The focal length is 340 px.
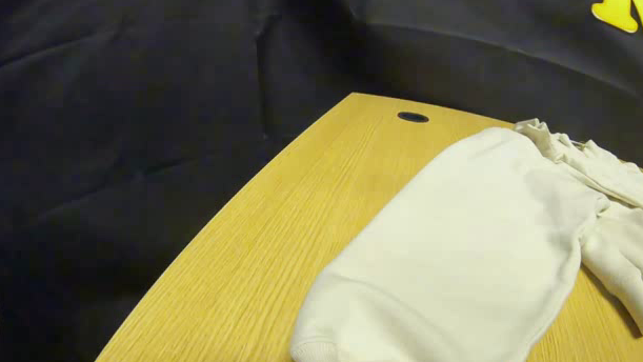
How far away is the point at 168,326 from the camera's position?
161mm

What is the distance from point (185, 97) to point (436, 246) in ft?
2.00

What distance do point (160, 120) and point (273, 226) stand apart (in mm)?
506

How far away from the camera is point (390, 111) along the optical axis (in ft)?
1.86

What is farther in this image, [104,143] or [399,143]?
[104,143]

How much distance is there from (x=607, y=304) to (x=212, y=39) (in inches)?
30.39

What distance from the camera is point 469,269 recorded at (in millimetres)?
192

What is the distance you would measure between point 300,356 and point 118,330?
0.377 ft

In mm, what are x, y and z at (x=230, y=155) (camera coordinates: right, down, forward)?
(-211, -75, 770)

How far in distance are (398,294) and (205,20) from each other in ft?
2.24

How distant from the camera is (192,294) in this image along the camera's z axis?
18.5 centimetres

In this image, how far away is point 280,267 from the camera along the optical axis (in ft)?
0.68

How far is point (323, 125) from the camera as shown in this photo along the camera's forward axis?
47.6 centimetres

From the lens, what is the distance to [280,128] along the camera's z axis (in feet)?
2.72

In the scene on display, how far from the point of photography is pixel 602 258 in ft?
0.62

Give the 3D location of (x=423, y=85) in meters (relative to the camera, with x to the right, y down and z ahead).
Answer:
(0.206, -0.241, 0.675)

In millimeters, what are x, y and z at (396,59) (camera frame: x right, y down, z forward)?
(145, -301, 666)

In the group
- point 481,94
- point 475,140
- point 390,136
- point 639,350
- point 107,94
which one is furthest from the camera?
point 481,94

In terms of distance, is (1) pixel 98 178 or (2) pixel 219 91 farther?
(2) pixel 219 91

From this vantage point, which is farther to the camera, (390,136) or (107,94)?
(107,94)

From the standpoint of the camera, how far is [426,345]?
13.9 centimetres

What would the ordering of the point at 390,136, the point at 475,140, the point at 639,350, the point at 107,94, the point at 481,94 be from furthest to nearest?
the point at 481,94, the point at 107,94, the point at 390,136, the point at 475,140, the point at 639,350

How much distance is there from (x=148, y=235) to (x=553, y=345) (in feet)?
2.47
